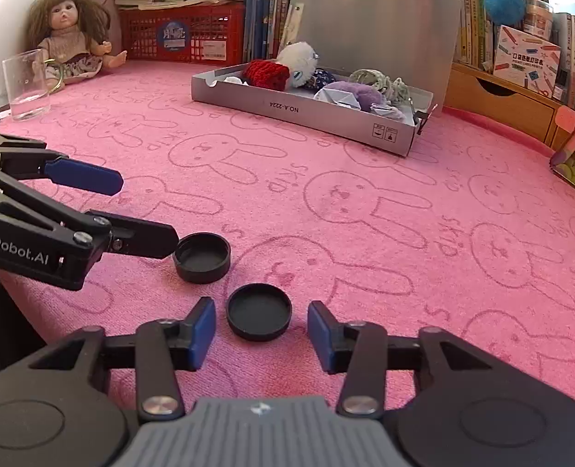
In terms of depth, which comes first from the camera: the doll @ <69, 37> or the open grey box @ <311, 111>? The open grey box.
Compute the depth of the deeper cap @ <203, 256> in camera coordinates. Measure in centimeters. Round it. Roughly 20 centimetres.
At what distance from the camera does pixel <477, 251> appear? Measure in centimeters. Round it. Roughly 23 centimetres.
